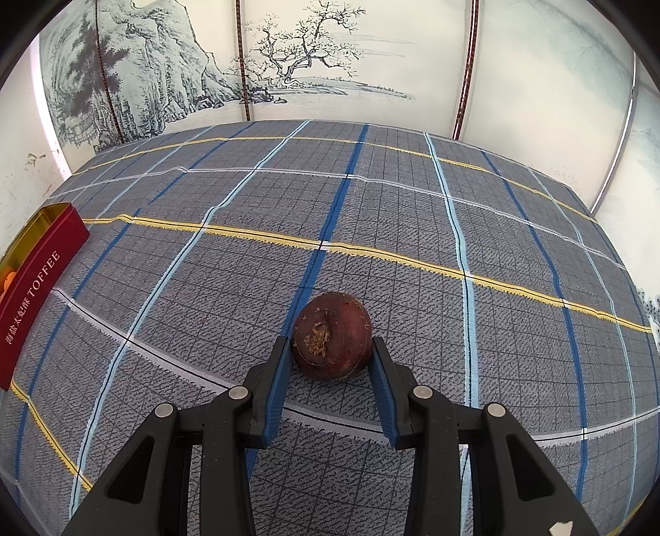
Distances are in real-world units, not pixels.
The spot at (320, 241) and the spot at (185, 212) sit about 0.140 m from each other.
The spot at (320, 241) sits 0.179 m from the camera.
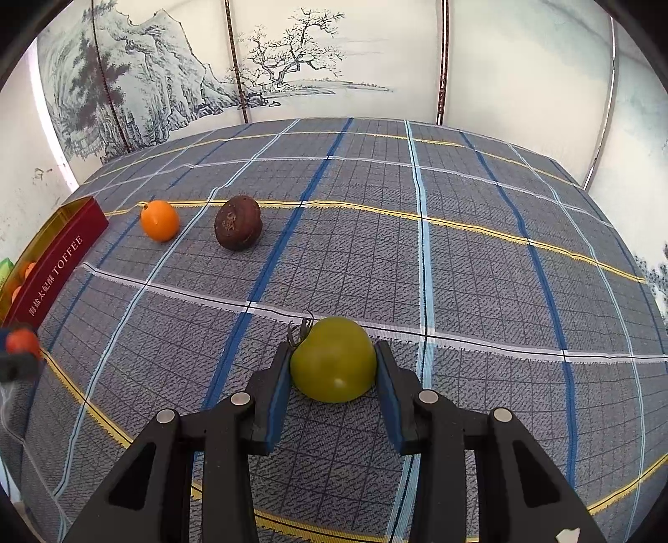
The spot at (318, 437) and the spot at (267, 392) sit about 0.040 m from each other.
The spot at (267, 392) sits 0.082 m from the camera.
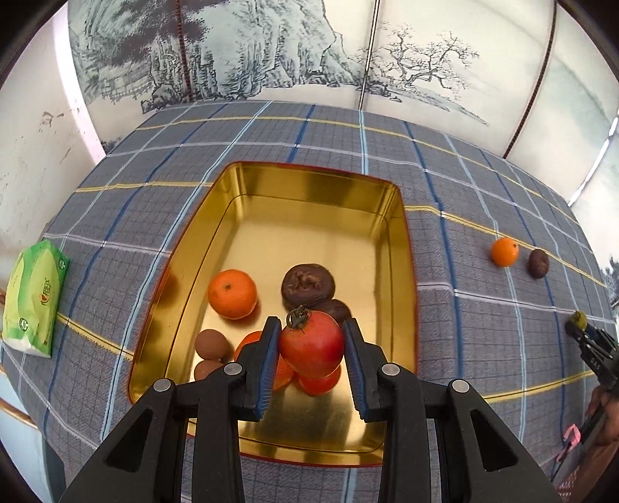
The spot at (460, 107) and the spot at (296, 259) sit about 0.649 m from each other.
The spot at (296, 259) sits 0.219 m from the camera.
